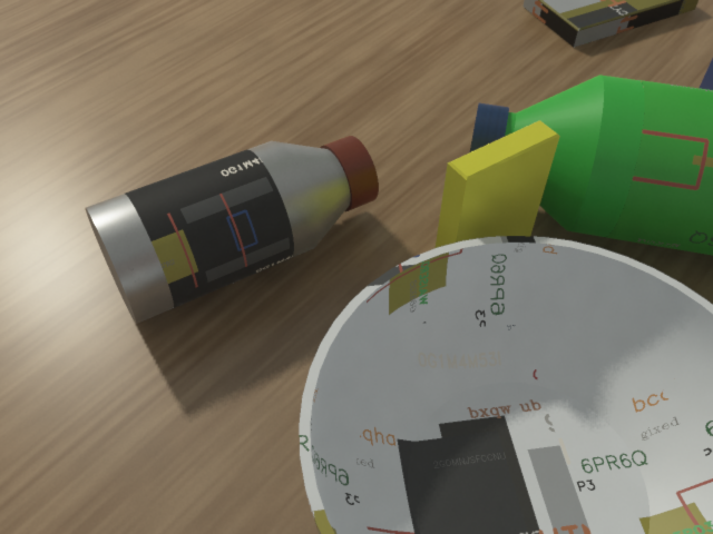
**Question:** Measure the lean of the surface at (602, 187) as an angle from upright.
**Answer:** Around 19°

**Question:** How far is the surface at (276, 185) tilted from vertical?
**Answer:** Around 61°

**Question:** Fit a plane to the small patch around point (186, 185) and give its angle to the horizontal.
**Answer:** Around 6°

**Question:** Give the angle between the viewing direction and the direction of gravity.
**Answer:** Around 40°

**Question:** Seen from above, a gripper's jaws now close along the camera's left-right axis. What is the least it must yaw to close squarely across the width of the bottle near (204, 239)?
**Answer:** Around 58°

